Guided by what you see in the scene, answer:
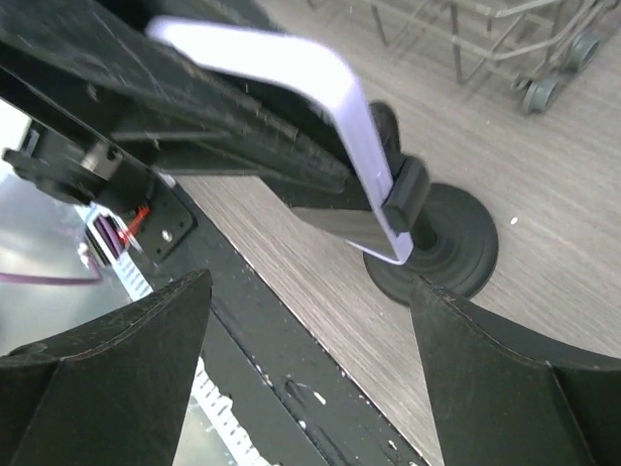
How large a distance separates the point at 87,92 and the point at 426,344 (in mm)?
131

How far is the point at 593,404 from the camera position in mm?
51

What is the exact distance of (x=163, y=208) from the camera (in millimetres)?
461

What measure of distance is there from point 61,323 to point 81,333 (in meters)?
0.478

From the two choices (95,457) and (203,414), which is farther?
(203,414)

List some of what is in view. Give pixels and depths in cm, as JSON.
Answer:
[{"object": "white phone", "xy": [294, 75], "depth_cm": 9.1}, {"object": "phone stand", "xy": [446, 246], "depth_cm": 32.5}]

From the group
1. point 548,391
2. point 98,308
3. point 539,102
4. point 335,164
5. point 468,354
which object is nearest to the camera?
point 548,391

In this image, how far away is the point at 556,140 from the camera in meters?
0.326

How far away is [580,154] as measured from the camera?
0.316 m

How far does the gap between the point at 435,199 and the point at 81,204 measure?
13.68 inches

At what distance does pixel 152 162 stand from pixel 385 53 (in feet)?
1.113

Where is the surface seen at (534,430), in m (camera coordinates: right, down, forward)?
(0.038, 0.033, 0.065)

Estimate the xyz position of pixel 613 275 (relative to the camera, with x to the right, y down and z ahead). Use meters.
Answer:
(0.223, 0.032, 0.285)

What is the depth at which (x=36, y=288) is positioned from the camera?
0.516 meters

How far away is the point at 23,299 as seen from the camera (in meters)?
0.521

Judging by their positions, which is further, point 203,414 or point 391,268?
point 203,414

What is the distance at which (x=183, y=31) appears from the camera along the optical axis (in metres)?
0.105

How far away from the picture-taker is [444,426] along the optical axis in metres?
0.109
